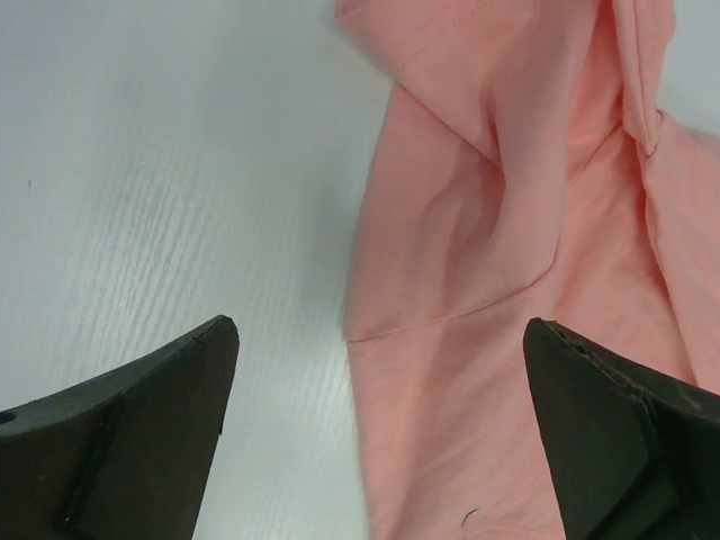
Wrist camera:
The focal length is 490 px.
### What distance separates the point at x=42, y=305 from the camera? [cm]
21.1

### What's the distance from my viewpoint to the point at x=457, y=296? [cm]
22.1

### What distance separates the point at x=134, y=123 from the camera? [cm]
20.0

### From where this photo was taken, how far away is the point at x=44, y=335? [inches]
8.4

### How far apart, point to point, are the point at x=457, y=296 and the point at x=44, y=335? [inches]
7.0

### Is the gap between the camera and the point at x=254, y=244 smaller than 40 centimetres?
Yes.

